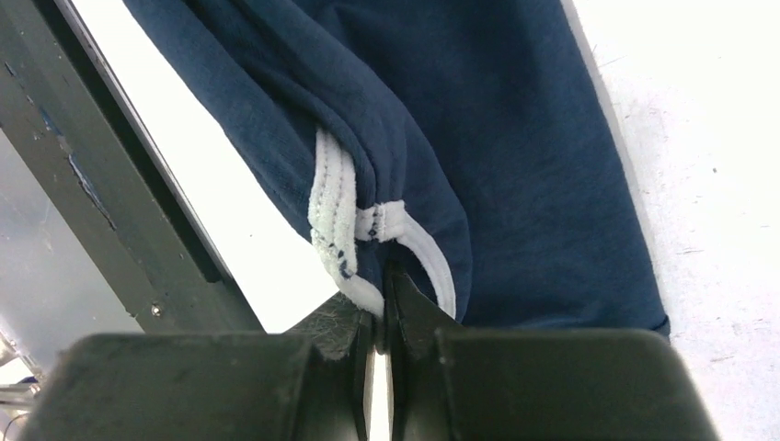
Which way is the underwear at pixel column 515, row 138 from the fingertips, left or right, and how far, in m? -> 0.048 m right
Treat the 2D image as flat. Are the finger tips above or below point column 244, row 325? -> above
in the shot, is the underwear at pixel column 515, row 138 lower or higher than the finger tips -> higher
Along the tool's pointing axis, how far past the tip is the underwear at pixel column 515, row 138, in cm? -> 2.8 cm
